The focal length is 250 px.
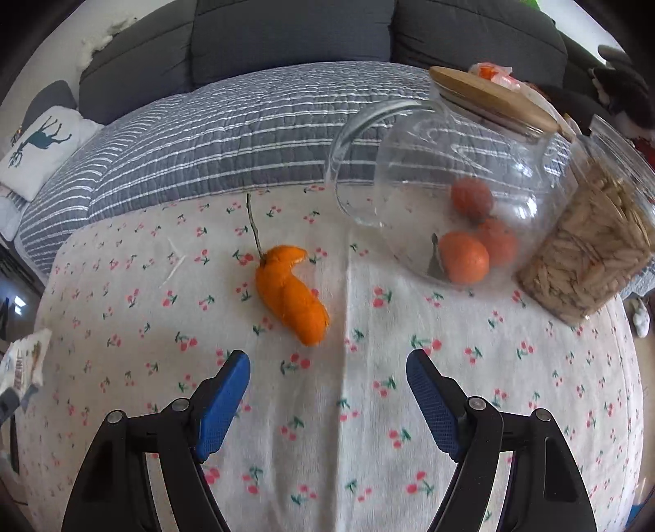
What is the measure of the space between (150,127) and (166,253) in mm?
335

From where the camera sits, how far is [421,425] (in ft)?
0.374

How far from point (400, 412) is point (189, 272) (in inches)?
6.94

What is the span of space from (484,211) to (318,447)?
0.519ft

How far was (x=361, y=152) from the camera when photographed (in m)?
0.210

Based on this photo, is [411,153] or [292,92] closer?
[411,153]

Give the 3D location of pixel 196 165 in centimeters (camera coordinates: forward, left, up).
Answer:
(22.4, 14.5, 13.3)

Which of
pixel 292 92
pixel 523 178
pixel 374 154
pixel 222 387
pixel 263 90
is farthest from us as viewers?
pixel 263 90

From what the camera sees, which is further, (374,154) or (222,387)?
(374,154)

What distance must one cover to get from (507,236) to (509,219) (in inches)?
0.53

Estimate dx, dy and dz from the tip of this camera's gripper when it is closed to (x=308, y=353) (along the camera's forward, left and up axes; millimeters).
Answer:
(10, 13, -1)

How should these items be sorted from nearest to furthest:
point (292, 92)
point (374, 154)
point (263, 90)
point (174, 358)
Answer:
point (174, 358) → point (374, 154) → point (292, 92) → point (263, 90)

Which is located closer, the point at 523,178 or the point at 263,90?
the point at 523,178

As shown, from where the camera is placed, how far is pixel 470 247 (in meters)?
0.136

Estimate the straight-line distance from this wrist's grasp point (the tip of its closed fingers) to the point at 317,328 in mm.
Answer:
17

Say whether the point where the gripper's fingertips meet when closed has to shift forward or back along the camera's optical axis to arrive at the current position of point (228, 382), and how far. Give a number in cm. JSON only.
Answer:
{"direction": "back", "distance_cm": 4.4}

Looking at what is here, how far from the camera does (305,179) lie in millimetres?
224

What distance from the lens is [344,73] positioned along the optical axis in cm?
32.0

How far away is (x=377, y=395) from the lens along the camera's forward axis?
0.124 meters

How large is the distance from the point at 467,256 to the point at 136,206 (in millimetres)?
362

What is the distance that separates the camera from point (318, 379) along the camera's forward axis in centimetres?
13.1

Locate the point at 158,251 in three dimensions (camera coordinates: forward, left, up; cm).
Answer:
(18.9, 15.5, 3.3)

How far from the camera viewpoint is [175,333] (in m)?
0.151

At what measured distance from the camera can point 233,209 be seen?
20.6 cm

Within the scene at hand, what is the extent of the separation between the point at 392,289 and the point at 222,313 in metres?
0.113

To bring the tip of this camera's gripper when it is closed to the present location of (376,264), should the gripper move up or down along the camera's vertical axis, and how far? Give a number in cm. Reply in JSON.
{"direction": "up", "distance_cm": 5.2}

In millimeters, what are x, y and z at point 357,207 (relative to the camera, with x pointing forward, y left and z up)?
(198, -23, 66)
